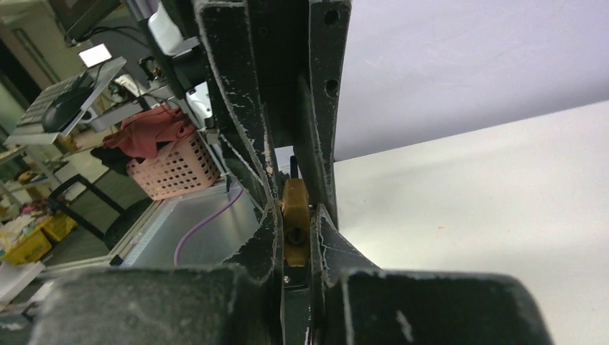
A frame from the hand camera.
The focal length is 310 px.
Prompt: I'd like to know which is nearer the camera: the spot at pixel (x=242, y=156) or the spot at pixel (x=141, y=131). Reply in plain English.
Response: Looking at the spot at pixel (x=242, y=156) and the spot at pixel (x=141, y=131), what sits nearer the lens is the spot at pixel (x=242, y=156).

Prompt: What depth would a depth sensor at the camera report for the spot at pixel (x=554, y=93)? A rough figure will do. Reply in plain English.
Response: The depth of the spot at pixel (x=554, y=93) is 664 mm.

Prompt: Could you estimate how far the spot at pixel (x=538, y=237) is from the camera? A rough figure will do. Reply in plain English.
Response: Measured from the camera, the spot at pixel (x=538, y=237) is 427 mm away.

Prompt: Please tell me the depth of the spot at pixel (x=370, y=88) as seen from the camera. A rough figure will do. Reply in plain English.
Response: The distance between the camera and the spot at pixel (x=370, y=88) comes out to 714 mm.

